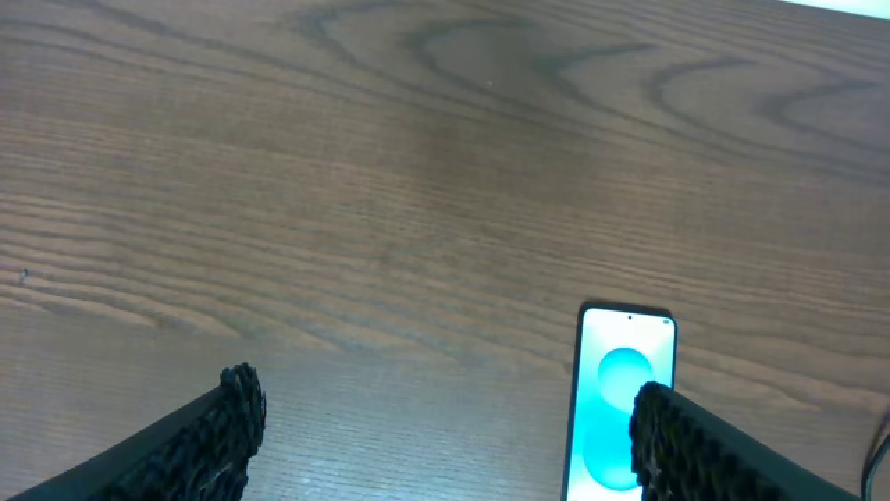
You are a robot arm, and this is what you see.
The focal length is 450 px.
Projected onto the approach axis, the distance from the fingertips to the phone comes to 20.8cm.
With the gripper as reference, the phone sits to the right.
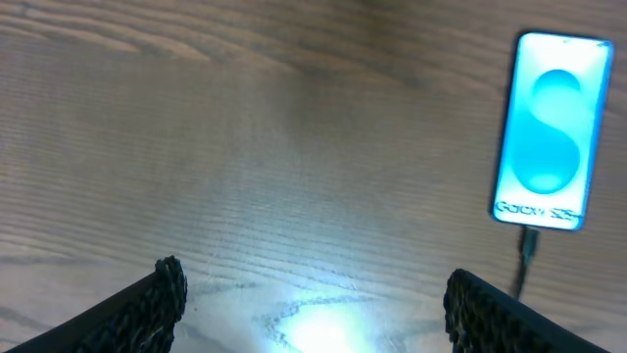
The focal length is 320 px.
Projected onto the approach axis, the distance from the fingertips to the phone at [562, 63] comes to 20.3cm.
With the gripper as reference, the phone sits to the right.
